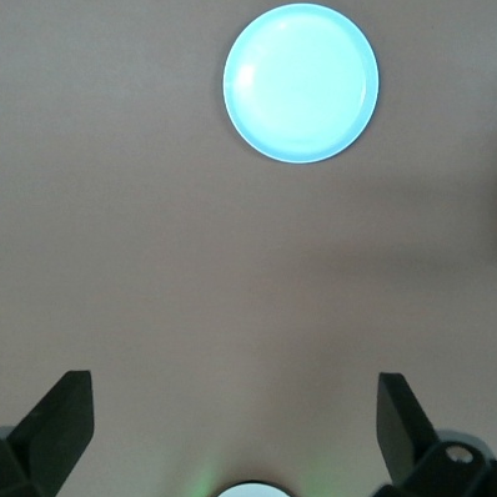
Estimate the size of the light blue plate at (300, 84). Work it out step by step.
True size ≈ 18.6 cm
Opposite edges: (300, 4), (300, 162)
Apparent size = 162 - 4 = 158 px
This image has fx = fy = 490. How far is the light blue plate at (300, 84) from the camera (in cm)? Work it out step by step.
Depth = focal length × true size / apparent size = 490 × 18.6 / 158 = 57.7 cm
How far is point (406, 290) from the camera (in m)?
0.646
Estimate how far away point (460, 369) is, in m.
0.666
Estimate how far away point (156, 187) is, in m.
0.630
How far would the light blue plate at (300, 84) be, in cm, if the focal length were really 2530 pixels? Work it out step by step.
Depth = focal length × true size / apparent size = 2530 × 18.6 / 158 = 297.8 cm
